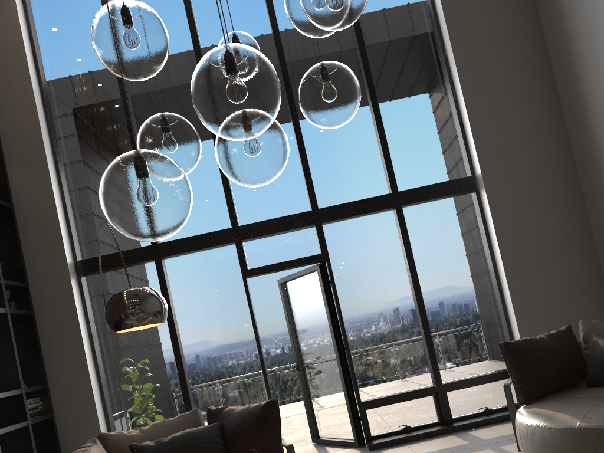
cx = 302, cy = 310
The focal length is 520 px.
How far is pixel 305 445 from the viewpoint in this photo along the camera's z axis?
6.01 meters

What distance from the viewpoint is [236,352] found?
543 centimetres

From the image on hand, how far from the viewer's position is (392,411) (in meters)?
5.38

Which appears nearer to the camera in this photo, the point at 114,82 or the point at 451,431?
the point at 451,431

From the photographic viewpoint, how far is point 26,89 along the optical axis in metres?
5.28

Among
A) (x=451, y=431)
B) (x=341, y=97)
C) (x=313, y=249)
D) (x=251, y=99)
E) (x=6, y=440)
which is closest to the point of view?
(x=251, y=99)

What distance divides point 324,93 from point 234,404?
4052 millimetres

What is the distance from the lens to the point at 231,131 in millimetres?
1343

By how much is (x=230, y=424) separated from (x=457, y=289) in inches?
117

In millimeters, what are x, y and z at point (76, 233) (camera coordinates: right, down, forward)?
(-2392, -821, 5488)

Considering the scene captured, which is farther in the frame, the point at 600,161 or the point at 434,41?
the point at 434,41

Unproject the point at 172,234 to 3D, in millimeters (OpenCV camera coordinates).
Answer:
(-346, -203, 1379)

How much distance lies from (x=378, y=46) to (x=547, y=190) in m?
2.36

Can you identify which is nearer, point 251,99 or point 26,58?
point 251,99

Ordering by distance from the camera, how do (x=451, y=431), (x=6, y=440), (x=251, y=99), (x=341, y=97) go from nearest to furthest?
(x=251, y=99) → (x=341, y=97) → (x=6, y=440) → (x=451, y=431)

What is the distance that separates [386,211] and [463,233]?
0.86 meters

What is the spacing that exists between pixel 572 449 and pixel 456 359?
2273mm

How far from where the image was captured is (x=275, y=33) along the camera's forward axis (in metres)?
5.47

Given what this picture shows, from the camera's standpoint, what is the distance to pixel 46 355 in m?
5.16

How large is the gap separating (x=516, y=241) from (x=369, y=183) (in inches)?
63.7

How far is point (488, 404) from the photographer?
212 inches

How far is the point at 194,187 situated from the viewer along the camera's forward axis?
5.51 meters

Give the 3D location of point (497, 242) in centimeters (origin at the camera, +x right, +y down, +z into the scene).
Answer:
(197, -68, 521)
